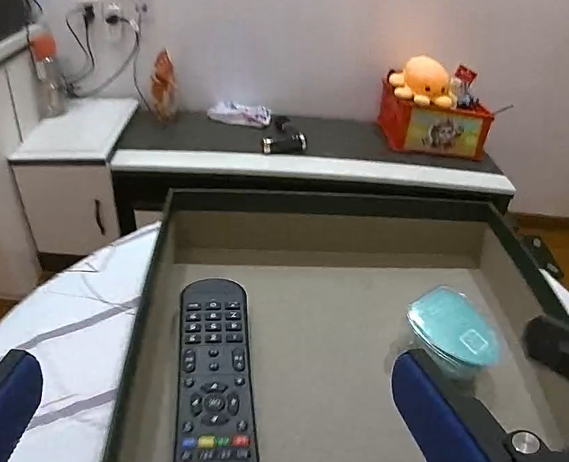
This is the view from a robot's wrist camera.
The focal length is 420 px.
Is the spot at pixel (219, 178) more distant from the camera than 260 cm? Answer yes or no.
no

